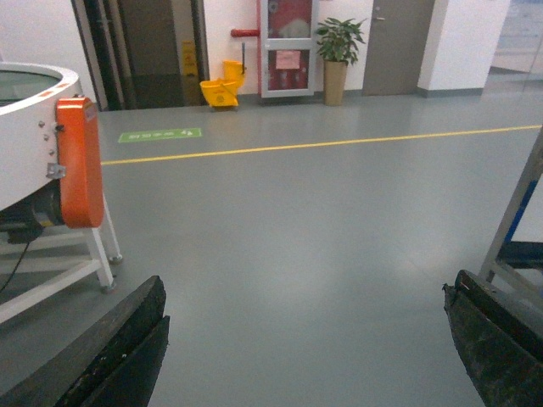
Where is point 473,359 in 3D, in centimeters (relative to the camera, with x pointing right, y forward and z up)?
(5.0, 9.0, -3.9)

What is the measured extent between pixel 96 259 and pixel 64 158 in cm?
49.1

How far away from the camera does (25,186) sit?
991 millimetres

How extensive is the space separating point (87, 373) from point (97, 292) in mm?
1672

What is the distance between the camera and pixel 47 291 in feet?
4.251

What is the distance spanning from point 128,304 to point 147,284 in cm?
1.1

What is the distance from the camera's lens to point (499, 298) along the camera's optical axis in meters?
0.085

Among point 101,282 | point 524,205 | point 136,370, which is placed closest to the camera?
point 136,370

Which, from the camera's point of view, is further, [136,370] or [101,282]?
[101,282]

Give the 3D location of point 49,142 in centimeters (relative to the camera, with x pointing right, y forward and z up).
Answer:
(-71.8, 106.7, 21.7)

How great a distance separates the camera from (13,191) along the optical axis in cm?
95.8

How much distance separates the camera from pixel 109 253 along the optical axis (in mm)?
1662

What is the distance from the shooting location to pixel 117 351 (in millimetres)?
74

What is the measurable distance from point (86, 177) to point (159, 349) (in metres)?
1.206

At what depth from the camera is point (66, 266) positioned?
55.42 inches

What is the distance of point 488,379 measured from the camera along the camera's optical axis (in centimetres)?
8.4

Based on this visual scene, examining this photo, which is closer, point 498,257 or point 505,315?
point 505,315

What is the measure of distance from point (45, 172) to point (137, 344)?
47.44 inches

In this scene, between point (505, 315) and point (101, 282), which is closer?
point (505, 315)

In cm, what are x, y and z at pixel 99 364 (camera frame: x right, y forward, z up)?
(-3.6, 6.9, -3.1)

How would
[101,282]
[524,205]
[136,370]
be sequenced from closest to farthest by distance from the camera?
1. [136,370]
2. [524,205]
3. [101,282]

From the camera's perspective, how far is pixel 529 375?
7.1 centimetres
